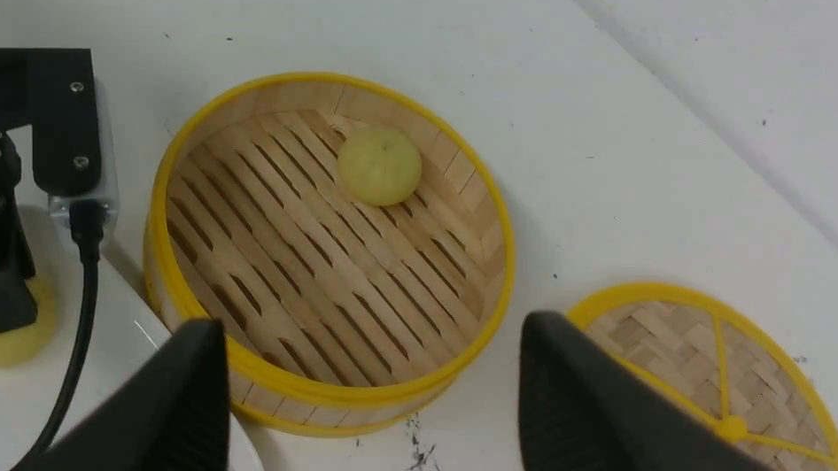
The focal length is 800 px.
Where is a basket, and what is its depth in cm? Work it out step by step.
Pixel: (356, 292)
Edge pixels: (208, 105), (445, 387)
Size in pixels = sqrt((445 - 208)^2 + (387 - 105)^2) = 368 px
Actual size ≈ 22.5 cm
Depth = focal length * actual size / size in pixels = 800 * 22.5 / 368 = 48.9 cm
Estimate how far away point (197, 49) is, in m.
0.62
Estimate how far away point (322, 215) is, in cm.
52.4
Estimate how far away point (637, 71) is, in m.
0.73
